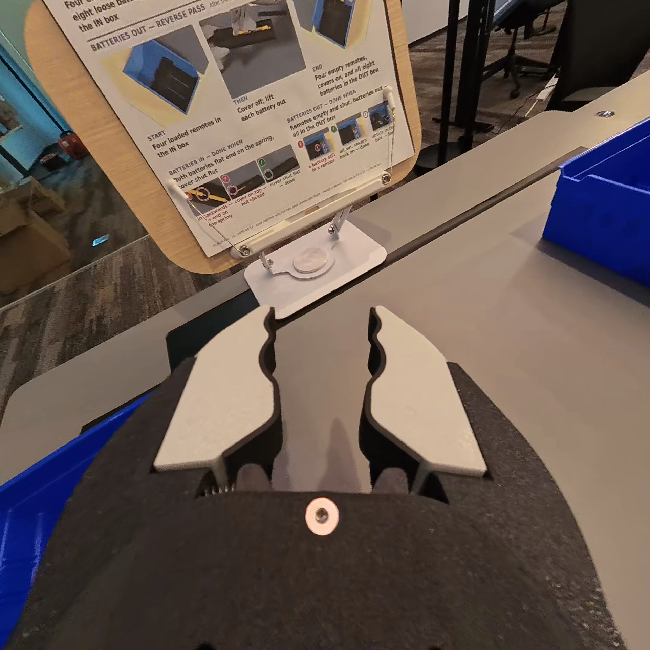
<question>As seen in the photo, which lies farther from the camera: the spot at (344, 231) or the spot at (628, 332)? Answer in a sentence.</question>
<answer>Out of the spot at (344, 231) and the spot at (628, 332), the one further from the camera is the spot at (344, 231).</answer>
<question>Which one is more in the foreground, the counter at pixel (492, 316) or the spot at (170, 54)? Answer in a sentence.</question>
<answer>In the depth comparison of the counter at pixel (492, 316) and the spot at (170, 54), the closer one is the spot at (170, 54).</answer>
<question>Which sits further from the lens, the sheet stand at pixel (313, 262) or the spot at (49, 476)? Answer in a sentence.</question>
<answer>Depth comparison of the spot at (49, 476) and the sheet stand at pixel (313, 262): the farther is the sheet stand at pixel (313, 262).</answer>
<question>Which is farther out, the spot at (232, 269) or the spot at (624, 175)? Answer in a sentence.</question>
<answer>Of the two, the spot at (232, 269) and the spot at (624, 175), the farther is the spot at (232, 269).</answer>
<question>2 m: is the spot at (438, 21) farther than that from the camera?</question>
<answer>yep</answer>
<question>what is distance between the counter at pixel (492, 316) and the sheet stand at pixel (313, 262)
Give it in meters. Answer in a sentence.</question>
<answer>Between the counter at pixel (492, 316) and the sheet stand at pixel (313, 262), the distance is 0.281 m.</answer>
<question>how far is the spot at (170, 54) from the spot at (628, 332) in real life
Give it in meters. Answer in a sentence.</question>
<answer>The vector from the spot at (628, 332) to the spot at (170, 54) has a length of 0.525 m.</answer>
